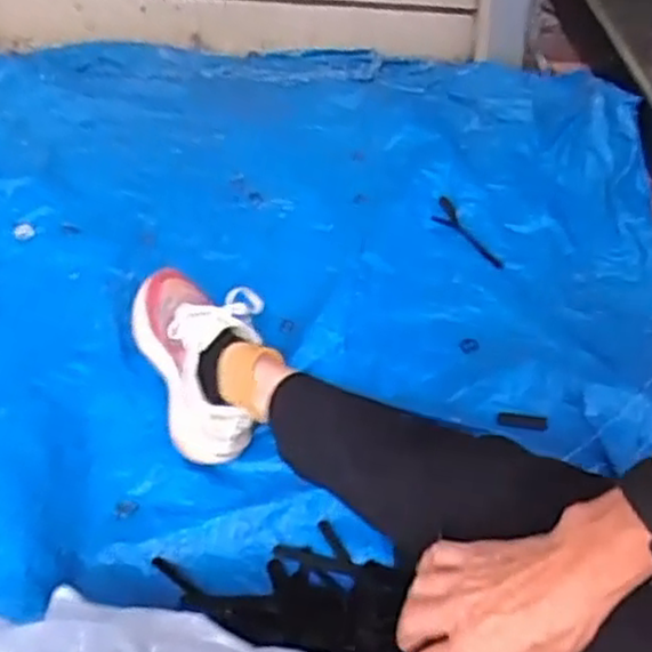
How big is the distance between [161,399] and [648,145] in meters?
0.75

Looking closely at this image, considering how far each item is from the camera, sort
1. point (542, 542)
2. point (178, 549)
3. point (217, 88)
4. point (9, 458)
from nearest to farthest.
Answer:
point (542, 542)
point (178, 549)
point (9, 458)
point (217, 88)

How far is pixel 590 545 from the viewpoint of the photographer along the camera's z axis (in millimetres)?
397

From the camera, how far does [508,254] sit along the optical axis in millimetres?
1081

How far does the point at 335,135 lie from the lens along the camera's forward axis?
1.27 meters

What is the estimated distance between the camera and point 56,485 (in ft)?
2.95

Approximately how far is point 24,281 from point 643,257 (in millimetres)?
806

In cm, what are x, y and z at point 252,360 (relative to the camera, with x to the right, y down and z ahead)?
(-6.9, 3.4, 84.1)

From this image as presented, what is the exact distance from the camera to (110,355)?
1.01 meters

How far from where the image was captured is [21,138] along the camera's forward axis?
4.128ft

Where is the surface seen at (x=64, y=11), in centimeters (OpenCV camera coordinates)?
(-41.5, -51.3, 139.9)

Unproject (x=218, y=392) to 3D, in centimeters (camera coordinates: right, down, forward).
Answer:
(-10.4, 6.6, 85.6)

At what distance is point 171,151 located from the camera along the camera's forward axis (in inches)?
49.23

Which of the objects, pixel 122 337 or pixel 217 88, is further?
pixel 217 88

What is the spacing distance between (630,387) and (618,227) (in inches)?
10.55

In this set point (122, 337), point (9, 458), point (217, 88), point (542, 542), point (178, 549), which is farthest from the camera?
point (217, 88)

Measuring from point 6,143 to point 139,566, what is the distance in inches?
28.01

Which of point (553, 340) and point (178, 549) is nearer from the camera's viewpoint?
point (178, 549)

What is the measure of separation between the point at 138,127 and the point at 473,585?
100.6 cm

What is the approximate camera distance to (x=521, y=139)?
4.012 ft

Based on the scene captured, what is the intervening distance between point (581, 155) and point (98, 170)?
696 millimetres

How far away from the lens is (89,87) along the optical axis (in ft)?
4.32
